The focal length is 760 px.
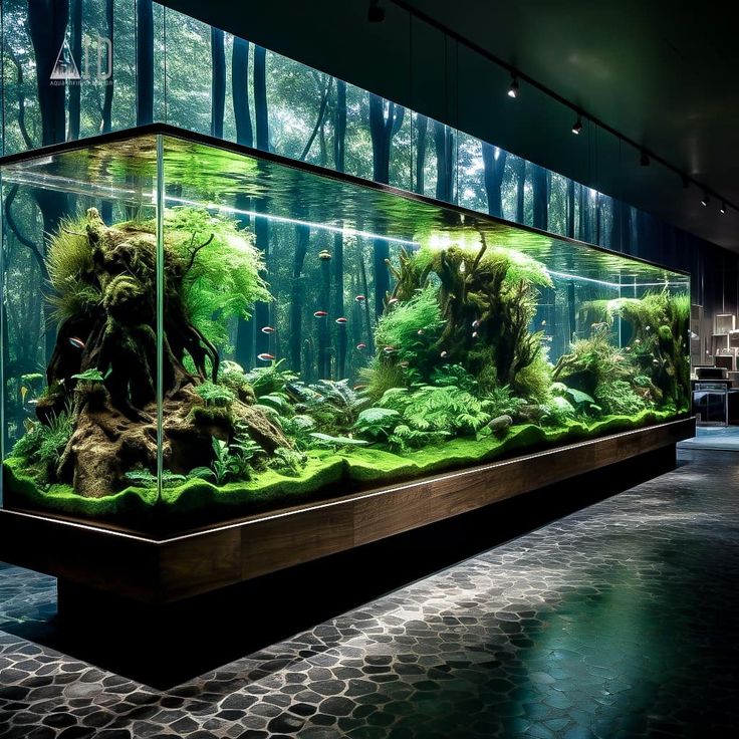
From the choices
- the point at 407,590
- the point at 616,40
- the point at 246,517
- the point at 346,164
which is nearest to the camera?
the point at 246,517

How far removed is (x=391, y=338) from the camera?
464cm

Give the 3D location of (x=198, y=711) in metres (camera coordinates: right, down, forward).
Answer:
(-0.63, 1.27, 2.81)

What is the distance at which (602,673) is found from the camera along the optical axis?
312 centimetres

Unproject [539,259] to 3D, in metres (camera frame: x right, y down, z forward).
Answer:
(1.38, -0.89, 6.16)

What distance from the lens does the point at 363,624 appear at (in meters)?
3.75

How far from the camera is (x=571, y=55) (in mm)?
5883

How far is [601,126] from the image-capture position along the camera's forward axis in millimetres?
7793

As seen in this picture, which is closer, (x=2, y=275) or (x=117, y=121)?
(x=2, y=275)

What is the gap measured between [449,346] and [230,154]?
2264 millimetres

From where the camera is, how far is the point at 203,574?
315 cm

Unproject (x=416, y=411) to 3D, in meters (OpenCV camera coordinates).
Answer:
(0.29, 0.26, 4.74)

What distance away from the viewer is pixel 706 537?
550cm

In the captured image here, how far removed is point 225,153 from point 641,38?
12.5 feet

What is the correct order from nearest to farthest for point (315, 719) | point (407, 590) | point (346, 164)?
point (315, 719) → point (407, 590) → point (346, 164)

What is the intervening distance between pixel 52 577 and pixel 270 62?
4.22m

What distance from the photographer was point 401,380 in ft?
15.3

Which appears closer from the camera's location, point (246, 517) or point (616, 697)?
point (616, 697)

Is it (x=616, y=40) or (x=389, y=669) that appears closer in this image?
(x=389, y=669)

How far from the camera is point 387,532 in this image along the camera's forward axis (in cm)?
421

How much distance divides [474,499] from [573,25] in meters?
3.37

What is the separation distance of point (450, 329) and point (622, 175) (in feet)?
20.4

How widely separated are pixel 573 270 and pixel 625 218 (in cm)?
746
